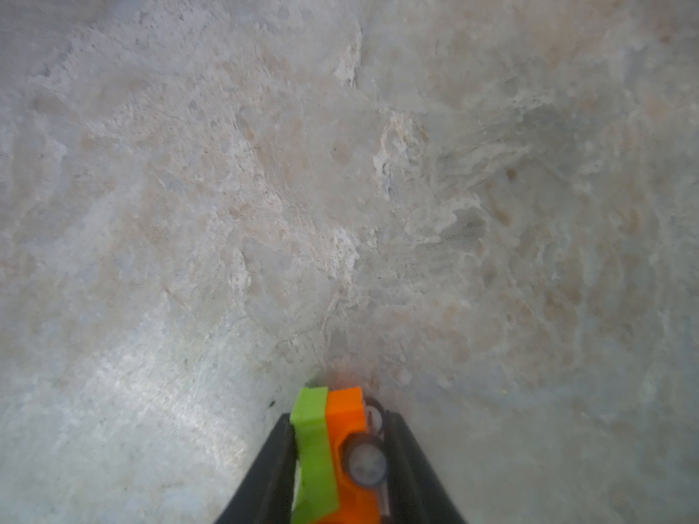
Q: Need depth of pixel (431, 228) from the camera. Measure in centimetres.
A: 12.0 centimetres
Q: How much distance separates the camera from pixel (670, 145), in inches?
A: 5.2 inches
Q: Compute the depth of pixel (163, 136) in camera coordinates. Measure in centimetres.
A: 11.2 centimetres
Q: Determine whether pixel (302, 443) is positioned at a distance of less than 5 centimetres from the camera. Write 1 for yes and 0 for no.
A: 0
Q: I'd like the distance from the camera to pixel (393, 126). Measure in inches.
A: 4.8 inches
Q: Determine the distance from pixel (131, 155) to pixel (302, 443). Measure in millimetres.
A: 116 millimetres
